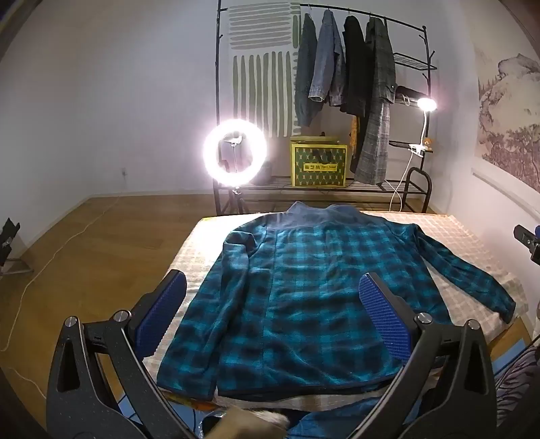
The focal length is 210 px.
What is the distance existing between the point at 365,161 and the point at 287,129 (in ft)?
1.598

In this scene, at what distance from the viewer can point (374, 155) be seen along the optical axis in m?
0.970

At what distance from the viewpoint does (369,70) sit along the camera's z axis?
796 millimetres

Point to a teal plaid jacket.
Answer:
(297, 304)

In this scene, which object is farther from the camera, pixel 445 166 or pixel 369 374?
pixel 445 166

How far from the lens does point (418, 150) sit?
100.7 centimetres

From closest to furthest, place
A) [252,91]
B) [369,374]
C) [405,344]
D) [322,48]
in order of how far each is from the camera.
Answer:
1. [405,344]
2. [369,374]
3. [322,48]
4. [252,91]

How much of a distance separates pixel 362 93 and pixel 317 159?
46.8 centimetres

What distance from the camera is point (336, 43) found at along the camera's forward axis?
0.742 m

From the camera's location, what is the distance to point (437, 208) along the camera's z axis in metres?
1.401

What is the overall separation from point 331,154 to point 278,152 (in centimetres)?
32.8

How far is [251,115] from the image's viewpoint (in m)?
1.160

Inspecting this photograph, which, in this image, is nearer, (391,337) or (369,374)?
(391,337)

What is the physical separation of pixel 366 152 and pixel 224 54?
1174 mm

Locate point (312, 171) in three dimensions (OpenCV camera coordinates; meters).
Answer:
(0.239, -0.252, 1.185)

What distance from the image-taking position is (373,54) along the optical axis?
2.490 ft

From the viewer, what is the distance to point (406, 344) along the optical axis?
6.2cm

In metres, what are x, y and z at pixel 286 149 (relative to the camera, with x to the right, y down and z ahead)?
(0.094, -0.399, 1.237)
